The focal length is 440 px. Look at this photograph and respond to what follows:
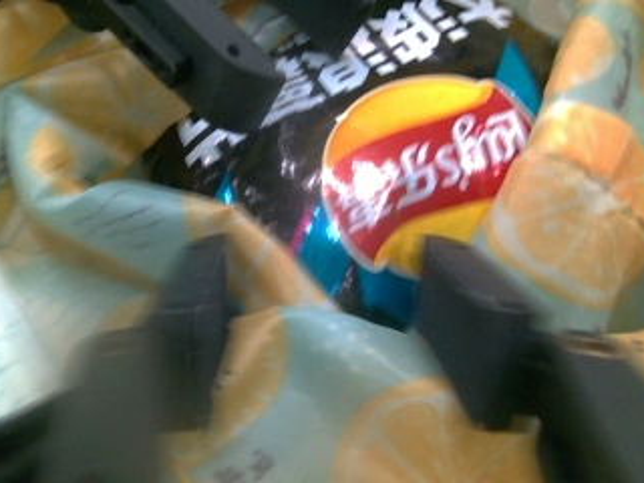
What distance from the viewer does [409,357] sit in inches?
3.31

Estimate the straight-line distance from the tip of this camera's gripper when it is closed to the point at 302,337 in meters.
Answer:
0.031

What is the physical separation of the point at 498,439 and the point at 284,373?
0.124 ft

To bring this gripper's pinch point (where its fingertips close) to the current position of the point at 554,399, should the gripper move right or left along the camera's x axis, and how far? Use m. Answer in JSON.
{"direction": "right", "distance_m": 0.032}

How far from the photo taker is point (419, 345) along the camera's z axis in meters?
0.088

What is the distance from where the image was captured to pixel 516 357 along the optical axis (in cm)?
6.8

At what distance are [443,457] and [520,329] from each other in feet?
0.086

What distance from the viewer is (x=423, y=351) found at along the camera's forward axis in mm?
87

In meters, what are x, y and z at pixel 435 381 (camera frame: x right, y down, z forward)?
(0.020, 0.025, 0.080)

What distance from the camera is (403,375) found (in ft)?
0.261

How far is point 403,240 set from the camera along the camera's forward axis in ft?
0.373

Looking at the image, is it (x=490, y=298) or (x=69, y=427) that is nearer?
(x=69, y=427)

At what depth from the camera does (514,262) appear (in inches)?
3.67

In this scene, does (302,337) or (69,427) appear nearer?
(69,427)

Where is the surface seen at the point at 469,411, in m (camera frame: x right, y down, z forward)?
(0.024, 0.028, 0.074)

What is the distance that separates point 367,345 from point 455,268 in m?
0.021

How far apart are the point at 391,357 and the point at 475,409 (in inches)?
0.65

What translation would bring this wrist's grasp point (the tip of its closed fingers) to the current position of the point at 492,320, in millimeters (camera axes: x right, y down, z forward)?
(26, 6, -45)

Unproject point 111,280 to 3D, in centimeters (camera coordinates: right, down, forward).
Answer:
(-4.8, 0.9, 9.6)

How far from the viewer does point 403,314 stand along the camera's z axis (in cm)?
9.8

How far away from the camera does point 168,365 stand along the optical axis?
67mm

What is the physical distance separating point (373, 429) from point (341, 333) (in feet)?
0.058

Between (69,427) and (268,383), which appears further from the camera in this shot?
(268,383)
